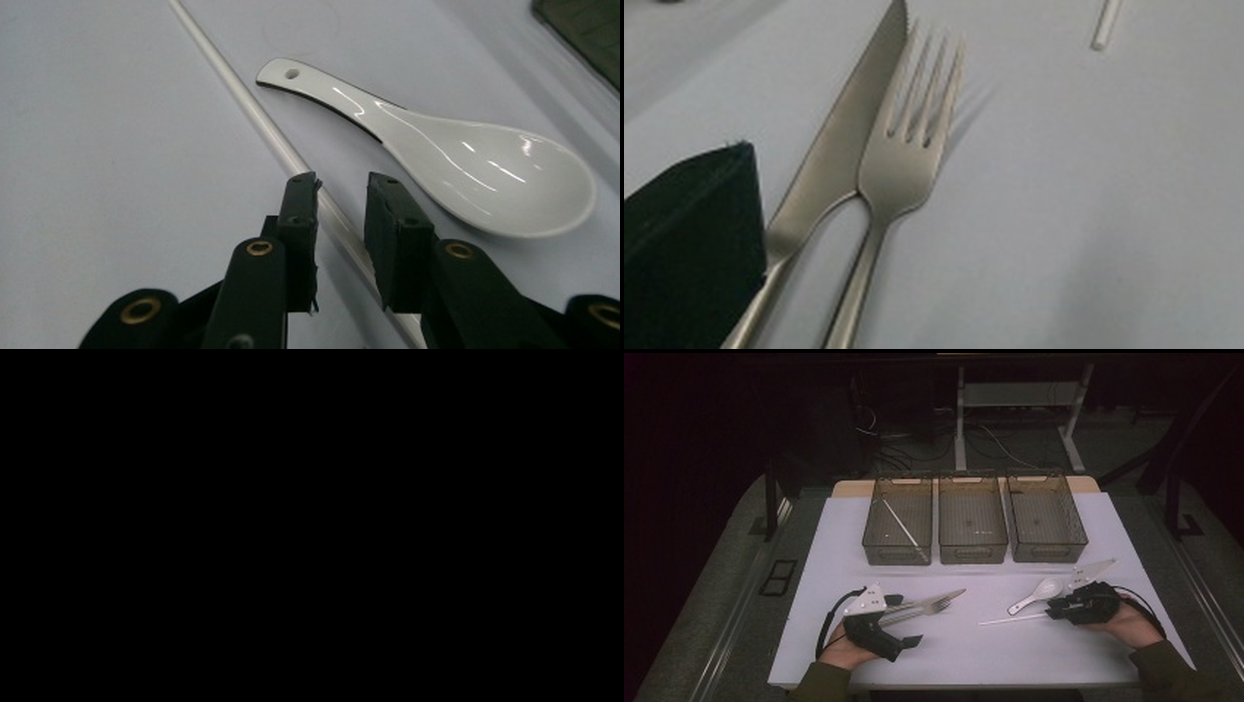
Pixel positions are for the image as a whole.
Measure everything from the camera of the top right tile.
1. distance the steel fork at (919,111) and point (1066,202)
~6.0 cm
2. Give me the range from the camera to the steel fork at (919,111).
About 19.5 cm.
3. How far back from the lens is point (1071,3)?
Roughly 23.8 cm from the viewpoint.
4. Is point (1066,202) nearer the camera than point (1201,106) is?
Yep
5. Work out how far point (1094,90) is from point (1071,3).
Straight line: 5.4 cm.
